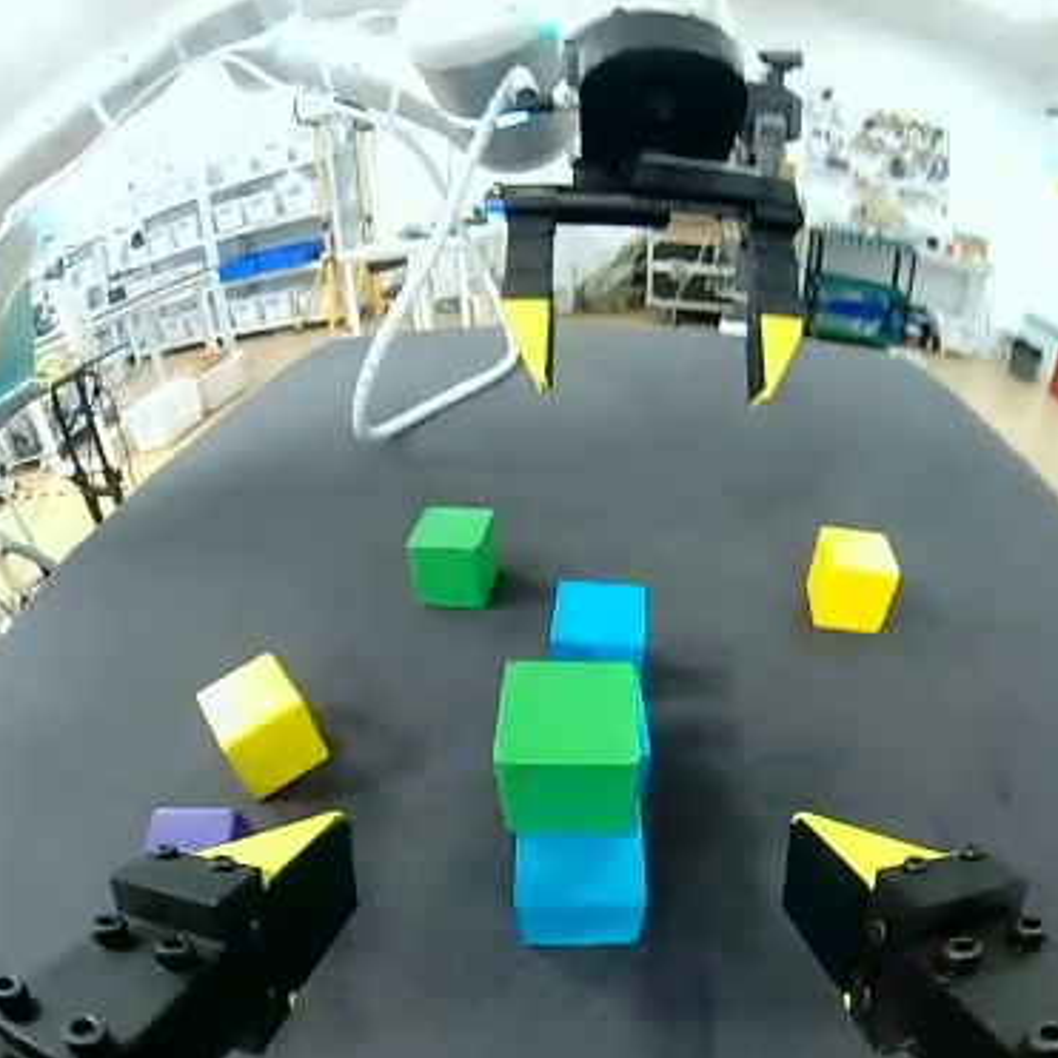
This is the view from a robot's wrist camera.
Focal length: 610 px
I'm curious, is the green cube @ (x=568, y=745) narrower than 60 millimetres? Answer: yes
Does the blue cube @ (x=603, y=617) appear to the left or to the right of the yellow cube @ (x=260, y=720) in the frame? Answer: right
Toward which side of the frame must the yellow cube @ (x=260, y=720) be moved to get to the green cube @ (x=568, y=745)? Say left or right. Answer: right
Measured from the camera, is the blue cube @ (x=603, y=617) farther or closer than the green cube @ (x=568, y=745)? Answer: farther
